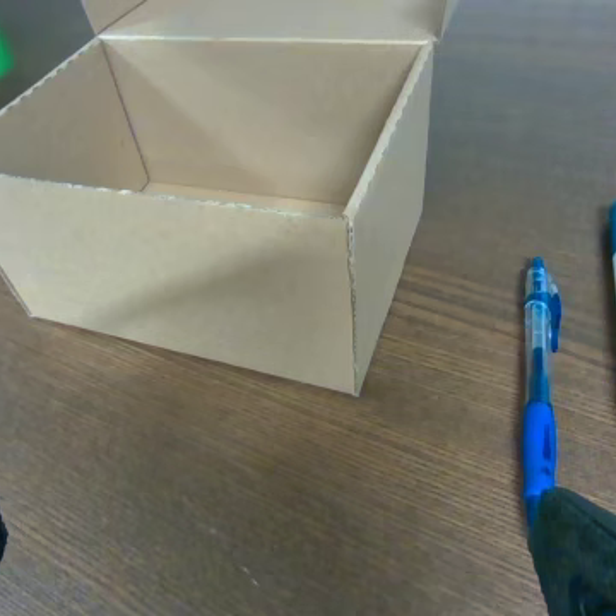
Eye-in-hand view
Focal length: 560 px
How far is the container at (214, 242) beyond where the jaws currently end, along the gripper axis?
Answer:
I'd say 12.8 centimetres.
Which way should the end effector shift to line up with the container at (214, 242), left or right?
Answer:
Left.
